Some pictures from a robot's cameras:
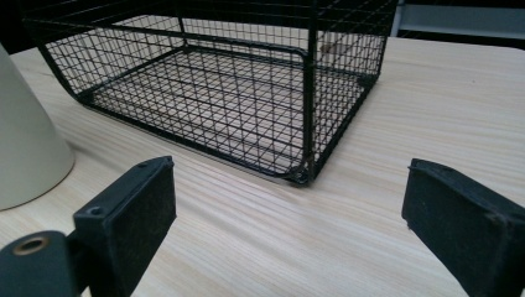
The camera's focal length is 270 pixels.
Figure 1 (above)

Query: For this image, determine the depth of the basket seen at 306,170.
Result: 0.208 m.
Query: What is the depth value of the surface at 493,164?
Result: 0.206 m.
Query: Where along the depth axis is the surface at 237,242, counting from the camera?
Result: 0.171 m.
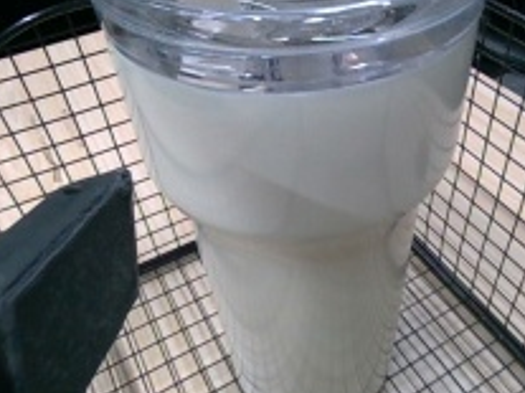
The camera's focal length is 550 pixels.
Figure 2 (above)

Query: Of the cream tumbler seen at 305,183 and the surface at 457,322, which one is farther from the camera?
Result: The surface at 457,322.
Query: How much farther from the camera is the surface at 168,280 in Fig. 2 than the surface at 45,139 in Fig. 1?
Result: 0.111 m.
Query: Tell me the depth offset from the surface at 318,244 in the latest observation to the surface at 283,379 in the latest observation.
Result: 0.077 m.
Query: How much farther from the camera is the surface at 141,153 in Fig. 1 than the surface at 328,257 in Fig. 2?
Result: 0.097 m.
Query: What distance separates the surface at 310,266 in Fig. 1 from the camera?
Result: 0.156 m.
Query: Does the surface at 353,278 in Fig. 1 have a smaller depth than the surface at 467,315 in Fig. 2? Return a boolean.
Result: True
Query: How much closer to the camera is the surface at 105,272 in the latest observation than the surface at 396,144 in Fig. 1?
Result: 0.148 m.
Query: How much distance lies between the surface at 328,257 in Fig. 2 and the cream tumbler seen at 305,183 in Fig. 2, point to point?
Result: 0.036 m.
